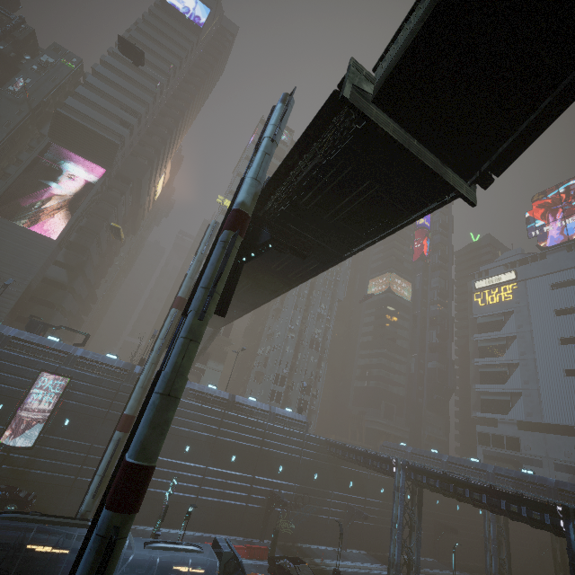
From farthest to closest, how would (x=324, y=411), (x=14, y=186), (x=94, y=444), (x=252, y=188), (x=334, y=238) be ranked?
1. (x=324, y=411)
2. (x=14, y=186)
3. (x=94, y=444)
4. (x=334, y=238)
5. (x=252, y=188)

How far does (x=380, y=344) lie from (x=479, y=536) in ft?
124

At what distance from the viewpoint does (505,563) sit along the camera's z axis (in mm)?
32156

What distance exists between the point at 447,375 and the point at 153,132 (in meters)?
85.0

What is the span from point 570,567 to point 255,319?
62.4 meters

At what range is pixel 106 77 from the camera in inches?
1908

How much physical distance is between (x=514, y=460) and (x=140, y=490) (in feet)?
232

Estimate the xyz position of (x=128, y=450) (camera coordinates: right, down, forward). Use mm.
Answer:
(-4715, 4821, 8500)

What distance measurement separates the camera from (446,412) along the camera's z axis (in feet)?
235

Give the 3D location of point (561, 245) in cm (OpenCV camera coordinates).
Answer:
(5862, -892, 6141)

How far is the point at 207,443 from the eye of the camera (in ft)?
110

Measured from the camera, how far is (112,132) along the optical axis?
4641 centimetres

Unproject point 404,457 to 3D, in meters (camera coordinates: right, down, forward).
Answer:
(18.47, 26.81, 45.28)

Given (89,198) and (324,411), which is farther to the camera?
(324,411)

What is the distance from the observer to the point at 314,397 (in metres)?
59.0

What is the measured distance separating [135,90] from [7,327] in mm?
44191

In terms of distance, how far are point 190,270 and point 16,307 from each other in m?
31.4

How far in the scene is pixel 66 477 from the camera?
26859mm

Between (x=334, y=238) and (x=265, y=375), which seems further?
(x=265, y=375)

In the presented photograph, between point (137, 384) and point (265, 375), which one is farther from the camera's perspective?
point (265, 375)

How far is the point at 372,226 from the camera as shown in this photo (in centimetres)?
1195

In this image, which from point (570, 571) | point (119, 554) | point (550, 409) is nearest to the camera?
point (119, 554)

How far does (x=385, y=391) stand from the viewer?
67.7 meters
